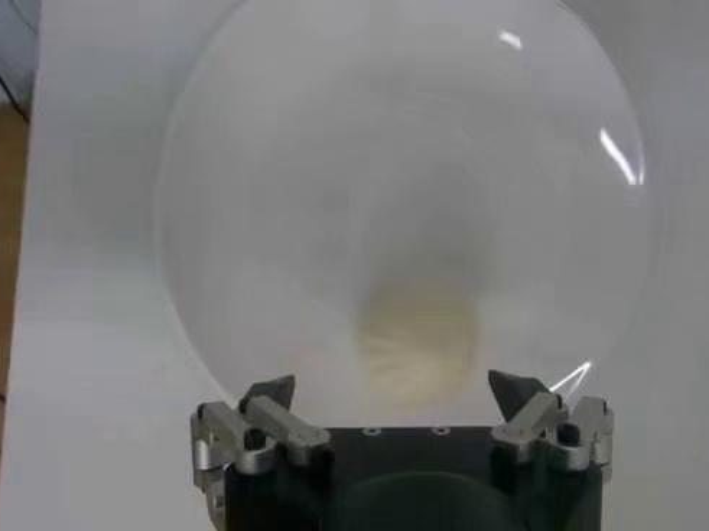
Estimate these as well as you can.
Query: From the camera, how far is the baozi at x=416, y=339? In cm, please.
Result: 31.9 cm
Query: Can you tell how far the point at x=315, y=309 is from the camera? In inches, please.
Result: 11.9 in
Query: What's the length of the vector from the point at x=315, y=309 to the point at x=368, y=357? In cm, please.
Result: 4.9 cm
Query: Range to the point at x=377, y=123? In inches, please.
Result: 11.6 in
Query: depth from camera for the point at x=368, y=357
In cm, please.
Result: 31.4 cm
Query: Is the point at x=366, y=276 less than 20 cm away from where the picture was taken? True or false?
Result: False
